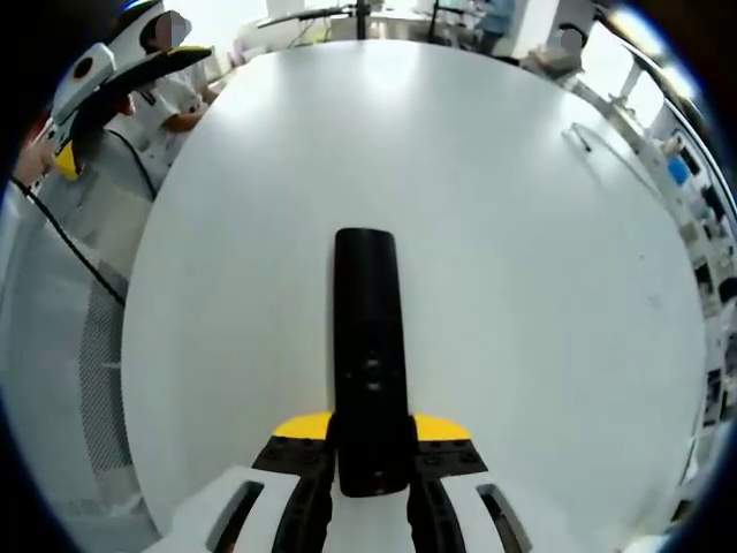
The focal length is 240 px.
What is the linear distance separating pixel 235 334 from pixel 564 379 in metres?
0.226

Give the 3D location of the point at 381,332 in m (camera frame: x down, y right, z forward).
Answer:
(0.018, 0.006, 0.117)

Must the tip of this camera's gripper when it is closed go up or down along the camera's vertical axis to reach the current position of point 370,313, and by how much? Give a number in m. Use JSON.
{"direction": "up", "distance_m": 0.046}

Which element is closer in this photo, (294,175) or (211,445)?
(211,445)

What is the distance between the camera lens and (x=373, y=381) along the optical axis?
10.7 centimetres

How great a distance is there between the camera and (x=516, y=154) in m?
0.195

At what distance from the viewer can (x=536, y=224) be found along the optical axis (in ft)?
0.541

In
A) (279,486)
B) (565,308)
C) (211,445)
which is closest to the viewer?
(279,486)

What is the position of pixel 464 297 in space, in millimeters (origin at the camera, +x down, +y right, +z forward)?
(2, 59, 144)

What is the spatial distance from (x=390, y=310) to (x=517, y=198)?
158mm

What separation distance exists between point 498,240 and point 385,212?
85 mm

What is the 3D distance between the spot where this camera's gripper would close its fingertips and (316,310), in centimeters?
6.4

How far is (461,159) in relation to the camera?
185 millimetres

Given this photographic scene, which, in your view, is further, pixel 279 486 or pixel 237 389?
pixel 237 389

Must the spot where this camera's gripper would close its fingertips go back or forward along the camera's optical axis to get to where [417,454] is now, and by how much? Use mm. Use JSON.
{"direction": "back", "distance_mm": 56}

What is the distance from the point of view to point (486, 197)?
0.171m

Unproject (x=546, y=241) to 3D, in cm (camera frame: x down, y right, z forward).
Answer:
(-4.5, 14.6, 16.0)

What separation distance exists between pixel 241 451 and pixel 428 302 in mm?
149

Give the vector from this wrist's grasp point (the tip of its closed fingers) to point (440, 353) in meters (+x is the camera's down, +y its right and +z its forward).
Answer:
(-0.022, 0.029, 0.005)

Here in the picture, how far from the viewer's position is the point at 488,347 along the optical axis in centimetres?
13.4

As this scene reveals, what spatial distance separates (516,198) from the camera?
0.172 metres

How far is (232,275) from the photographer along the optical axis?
0.147 meters

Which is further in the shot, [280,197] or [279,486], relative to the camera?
[280,197]

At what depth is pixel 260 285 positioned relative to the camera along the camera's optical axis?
145mm

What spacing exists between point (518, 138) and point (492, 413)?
294 millimetres

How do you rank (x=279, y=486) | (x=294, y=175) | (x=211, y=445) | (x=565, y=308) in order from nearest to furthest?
(x=279, y=486) → (x=211, y=445) → (x=565, y=308) → (x=294, y=175)
